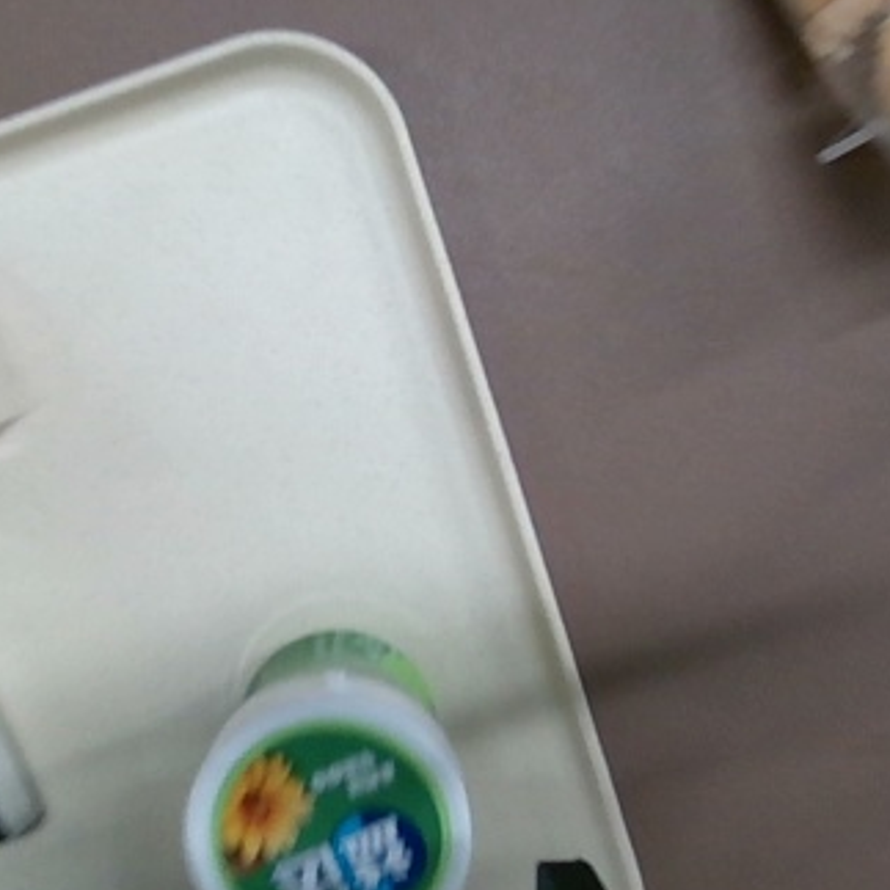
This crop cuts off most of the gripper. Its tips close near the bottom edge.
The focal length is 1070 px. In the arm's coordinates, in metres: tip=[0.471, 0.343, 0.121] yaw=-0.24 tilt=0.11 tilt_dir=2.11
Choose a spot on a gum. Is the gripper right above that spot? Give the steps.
Gum: pixel (326, 825)
Where the gripper would land: (267, 788)
Gap right in the image: about 0.011 m
Gap up in the image: about -0.007 m
Image right, in the arm's axes = (cos(yaw), sin(yaw)) = (cos(-0.24), sin(-0.24)) = (0.971, -0.238)
Image up, in the arm's axes = (-sin(yaw), cos(yaw)) = (0.238, 0.971)
Move = gap right * image right + gap up * image up = 0.011 * (0.971, -0.238) + (-0.007) * (0.238, 0.971) = (0.009, -0.009) m
Target = tip + move = (0.471, 0.343) + (0.009, -0.009) = (0.480, 0.334) m
Distance to move = sqrt(0.009^2 + (-0.009)^2) = 0.013 m
Lined up (within 0.02 m)? 0.013 < 0.02, so yes
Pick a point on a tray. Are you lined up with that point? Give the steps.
Tray: pixel (180, 343)
Where the gripper would land: (267, 788)
Gap right in the image: about -0.032 m
Gap up in the image: about 0.091 m
Image right, in the arm's axes = (cos(yaw), sin(yaw)) = (cos(-0.24), sin(-0.24)) = (0.971, -0.238)
Image up, in the arm's axes = (-sin(yaw), cos(yaw)) = (0.238, 0.971)
Move = gap right * image right + gap up * image up = -0.032 * (0.971, -0.238) + 0.091 * (0.238, 0.971) = (-0.009, 0.096) m
Target = tip + move = (0.471, 0.343) + (-0.009, 0.096) = (0.462, 0.439) m
Distance to move = sqrt((-0.009)^2 + 0.096^2) = 0.096 m
Lined up (within 0.02 m)? 0.096 >= 0.02, so no
